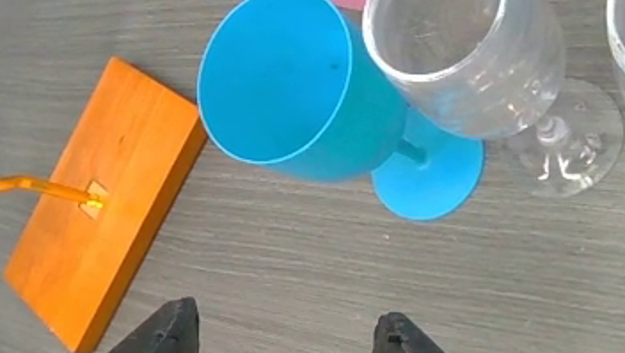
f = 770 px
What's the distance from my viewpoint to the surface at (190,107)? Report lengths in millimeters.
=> ~570 mm
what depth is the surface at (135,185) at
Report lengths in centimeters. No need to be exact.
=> ~58 cm
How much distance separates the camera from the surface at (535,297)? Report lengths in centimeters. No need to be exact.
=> ~42 cm
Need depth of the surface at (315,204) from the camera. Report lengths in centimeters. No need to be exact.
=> ~51 cm
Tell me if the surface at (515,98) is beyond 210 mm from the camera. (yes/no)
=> Yes
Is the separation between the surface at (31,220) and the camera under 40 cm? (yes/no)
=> No
